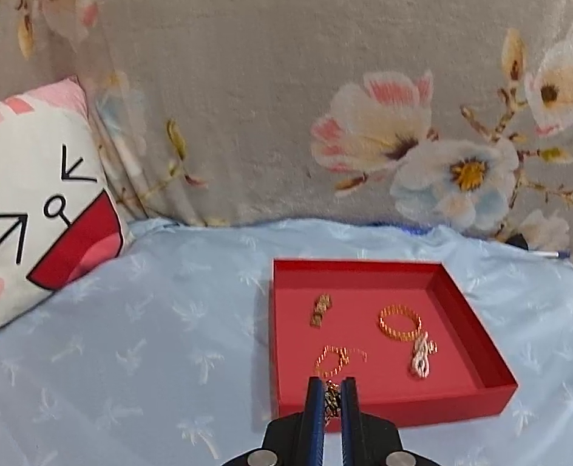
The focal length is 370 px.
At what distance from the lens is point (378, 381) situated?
1.206ft

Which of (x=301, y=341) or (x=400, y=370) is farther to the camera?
(x=301, y=341)

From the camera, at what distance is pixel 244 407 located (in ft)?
1.094

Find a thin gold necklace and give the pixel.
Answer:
[332,400]

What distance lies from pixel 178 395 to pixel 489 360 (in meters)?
0.338

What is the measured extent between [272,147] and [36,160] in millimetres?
363

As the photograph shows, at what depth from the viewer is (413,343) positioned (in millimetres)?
421

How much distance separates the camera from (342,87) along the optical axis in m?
0.509

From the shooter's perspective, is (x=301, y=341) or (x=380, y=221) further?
(x=380, y=221)

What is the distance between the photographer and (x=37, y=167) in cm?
44.4

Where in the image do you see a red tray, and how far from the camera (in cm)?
(484, 376), 35.9 cm

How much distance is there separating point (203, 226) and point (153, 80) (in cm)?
27.5

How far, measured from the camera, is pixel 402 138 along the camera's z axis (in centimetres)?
54.5

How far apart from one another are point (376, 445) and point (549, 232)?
2.339ft

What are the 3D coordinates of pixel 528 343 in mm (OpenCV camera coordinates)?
(330, 143, 417)

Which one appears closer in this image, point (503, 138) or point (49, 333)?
point (49, 333)

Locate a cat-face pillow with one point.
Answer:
(10, 218)

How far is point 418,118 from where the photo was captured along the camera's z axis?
20.52 inches

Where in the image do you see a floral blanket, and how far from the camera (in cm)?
[393,78], 49.1 cm

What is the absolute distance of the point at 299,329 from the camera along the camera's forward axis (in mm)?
440

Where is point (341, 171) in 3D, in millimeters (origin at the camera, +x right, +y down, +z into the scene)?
(86, -101, 592)
